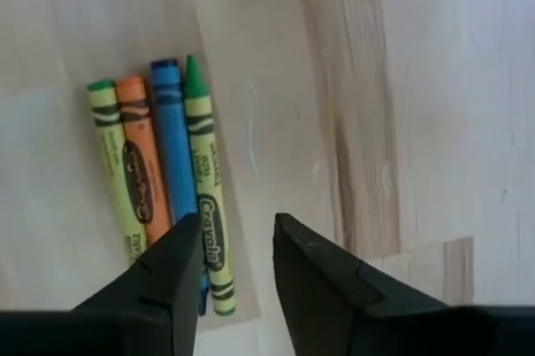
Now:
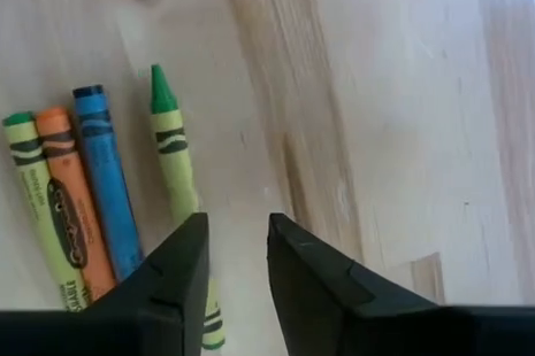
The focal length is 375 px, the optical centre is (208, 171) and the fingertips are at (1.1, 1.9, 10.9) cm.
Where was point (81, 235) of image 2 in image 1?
[149, 194]
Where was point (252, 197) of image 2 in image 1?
[302, 171]
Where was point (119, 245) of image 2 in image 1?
[180, 205]
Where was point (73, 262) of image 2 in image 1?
[139, 217]
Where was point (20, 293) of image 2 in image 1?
[89, 242]
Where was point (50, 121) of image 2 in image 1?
[128, 88]
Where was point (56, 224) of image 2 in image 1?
[128, 182]
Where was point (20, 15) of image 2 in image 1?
out of view
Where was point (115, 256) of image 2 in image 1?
[175, 215]
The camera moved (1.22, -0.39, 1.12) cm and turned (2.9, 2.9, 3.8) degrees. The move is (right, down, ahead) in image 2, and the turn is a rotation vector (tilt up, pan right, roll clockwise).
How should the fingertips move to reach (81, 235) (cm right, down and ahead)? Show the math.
Same point in image 1: (149, 194)
Lens distortion: small
Without the rotation = (149, 194) rotated by (-2.9, -2.9, -3.8) degrees = (131, 218)
Parallax in x = 131 - 81 = 50 px
Pixels from centre = 131 - 208 = -77 px
Depth = (focal length * move right - pixels from centre * move ahead) / parallax = (375 * 1.22 - (-77) * 1.12) / 50 = (457.5 - (-86.24)) / 50 = 543.74 / 50 = 10.9 cm
Right of the camera = (x - centre x) * depth / focal length = (81 - 208) * 10.9 / 375 = -3.7 cm
Down from the camera = (y - centre y) * depth / focal length = (235 - 171) * 10.9 / 375 = 1.9 cm
Offset = (right, down, depth) - fingertips = (-3.7, 1.9, 10.9) - (1.1, 1.9, 10.9) = (-4.8, 0.0, 0.0) cm
Would closing now pinch that exact spot? maybe
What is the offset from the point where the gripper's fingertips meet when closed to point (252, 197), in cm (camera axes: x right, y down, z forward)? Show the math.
Same point in image 1: (302, 171)
Lens distortion: small
Without the rotation = (302, 171) rotated by (-2.9, -2.9, -3.8) degrees = (283, 184)
Parallax in x = 283 - 252 = 31 px
Pixels from centre = 283 - 208 = 75 px
Depth = (focal length * move right - pixels from centre * move ahead) / parallax = (375 * 1.22 - 75 * 1.12) / 31 = (457.5 - 84) / 31 = 373.5 / 31 = 12.0 cm
Right of the camera = (x - centre x) * depth / focal length = (252 - 208) * 12.0 / 375 = 1.4 cm
Down from the camera = (y - centre y) * depth / focal length = (197 - 171) * 12.0 / 375 = 0.8 cm
Offset = (right, down, depth) - fingertips = (1.4, 0.8, 12.0) - (1.1, 1.9, 10.9) = (0.3, -1.1, 1.1) cm
Would closing now pinch that exact spot? maybe
